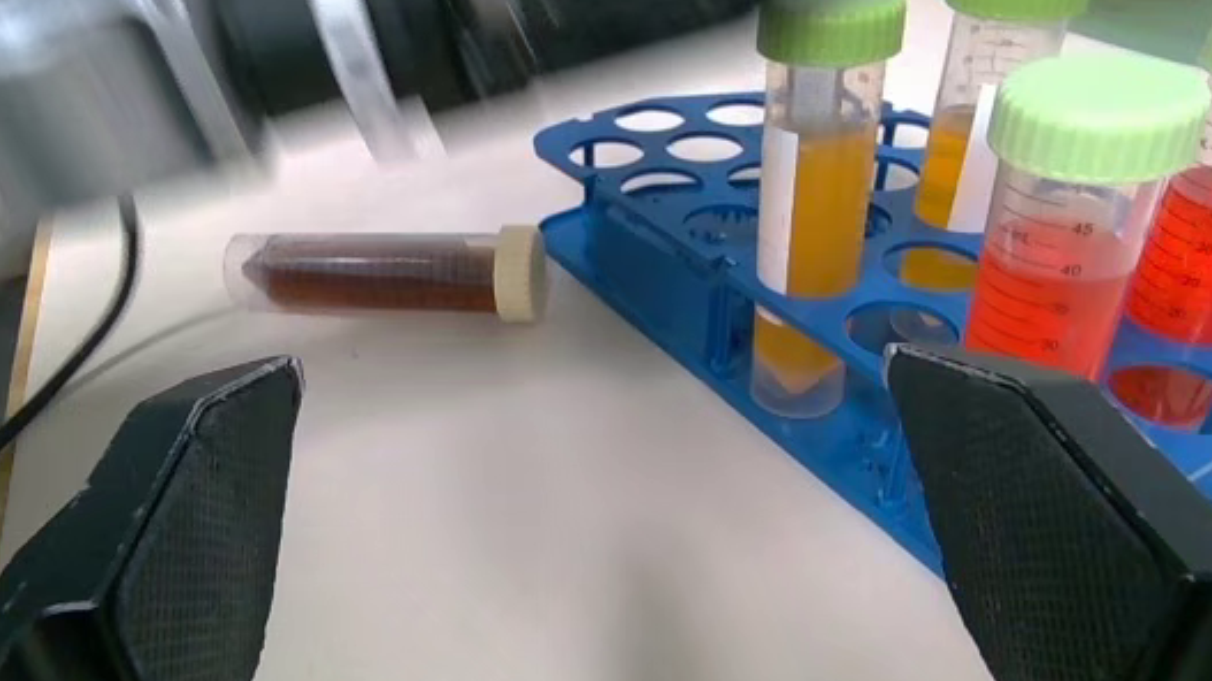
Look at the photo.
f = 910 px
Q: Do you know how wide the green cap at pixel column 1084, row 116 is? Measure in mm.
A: 36 mm
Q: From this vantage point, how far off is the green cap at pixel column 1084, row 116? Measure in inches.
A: 6.0 in
